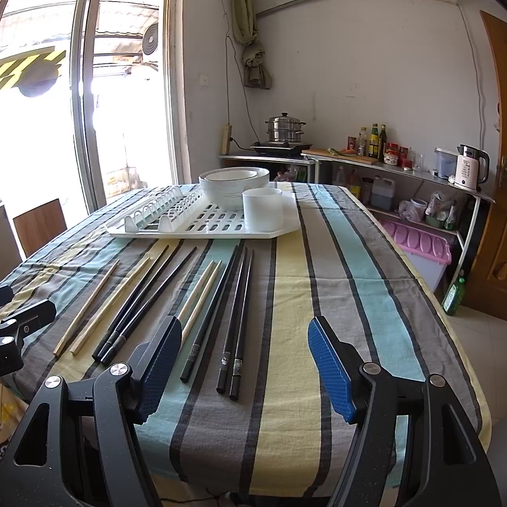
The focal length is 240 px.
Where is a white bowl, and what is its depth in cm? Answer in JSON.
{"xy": [223, 186], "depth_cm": 46.0}
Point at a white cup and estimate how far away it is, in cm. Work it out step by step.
Location: (262, 202)
Edges: (243, 211), (283, 208)
Span in pixels = √((283 − 243)² + (211 − 208)²) = 40 px
Physical span ≈ 6.5 cm
Distance from the camera = focal length × physical span ÷ span in pixels = 240 × 6.5 ÷ 40 = 39.0 cm
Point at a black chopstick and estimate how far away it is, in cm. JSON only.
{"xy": [236, 376], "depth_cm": 18.0}
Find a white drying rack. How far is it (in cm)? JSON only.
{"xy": [190, 222], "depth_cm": 47.1}
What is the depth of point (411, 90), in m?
1.03
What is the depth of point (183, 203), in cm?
59.9
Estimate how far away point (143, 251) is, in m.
0.38
